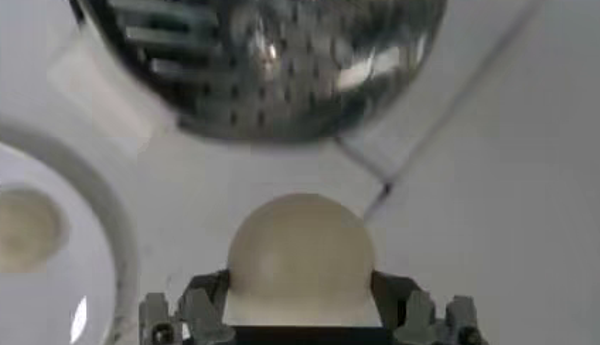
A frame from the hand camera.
<question>what is distance between point (522,250) and the plate at pixel (91,279)
Answer in centimetres.</question>
<answer>60.7 cm</answer>
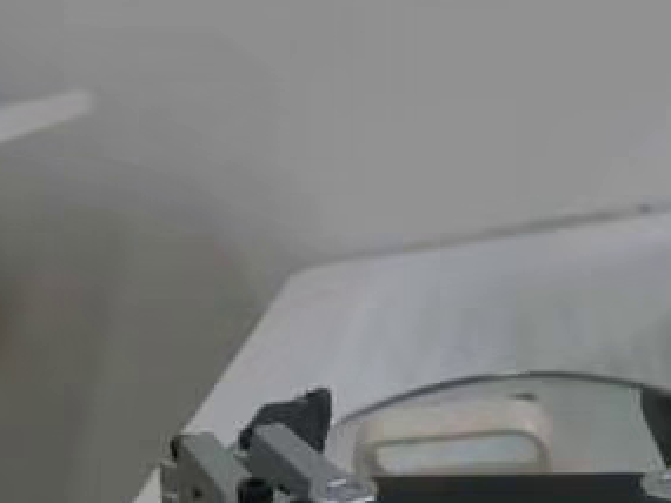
<question>what is distance between the handle at pixel (453,436) and point (128,287)
Answer in centimetres.</question>
<answer>57.1 cm</answer>
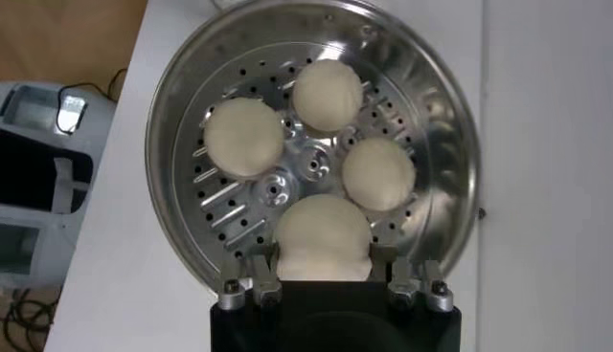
<question>what is distance between the basket at pixel (441,192) and point (206,316)
Answer in centimetres.</question>
<answer>33.7 cm</answer>
